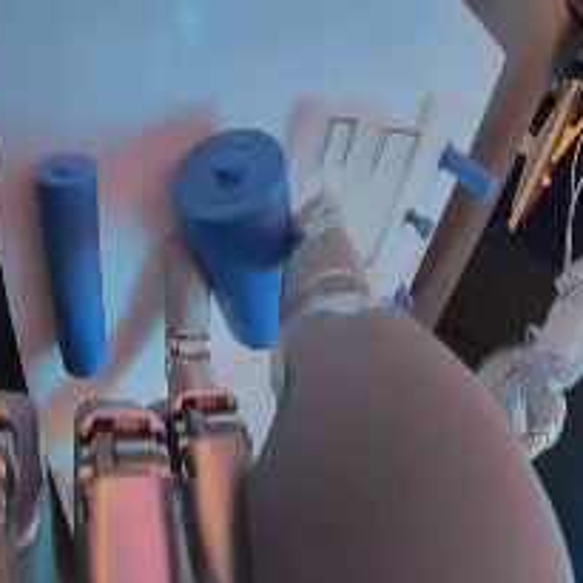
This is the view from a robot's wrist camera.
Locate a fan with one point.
not found
